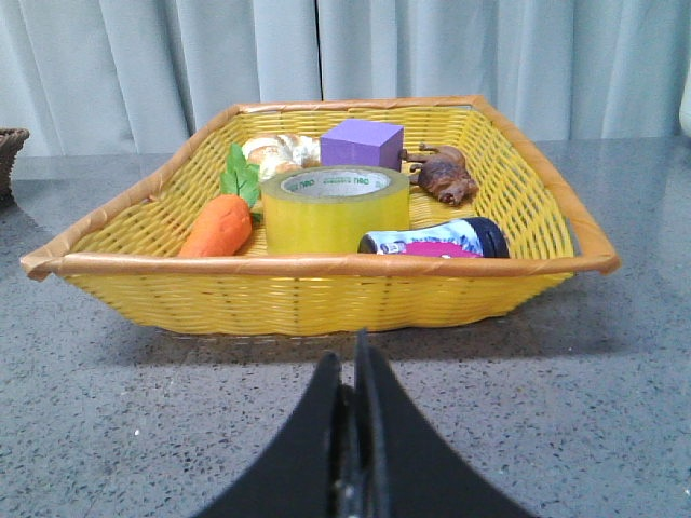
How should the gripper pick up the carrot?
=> Grip it gently around its orange body.
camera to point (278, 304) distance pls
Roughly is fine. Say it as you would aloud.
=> twenty-seven centimetres
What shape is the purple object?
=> It is shaped like a box, with flat sides and straight edges.
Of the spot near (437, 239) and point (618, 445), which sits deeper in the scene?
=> the spot near (437, 239)
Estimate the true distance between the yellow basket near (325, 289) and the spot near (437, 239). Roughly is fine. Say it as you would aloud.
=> eight centimetres
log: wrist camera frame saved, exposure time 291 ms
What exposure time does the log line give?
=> 291 ms
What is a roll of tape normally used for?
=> It is used for sticking things together or sealing packages.
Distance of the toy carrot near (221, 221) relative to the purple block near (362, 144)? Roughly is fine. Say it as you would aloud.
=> fifteen centimetres
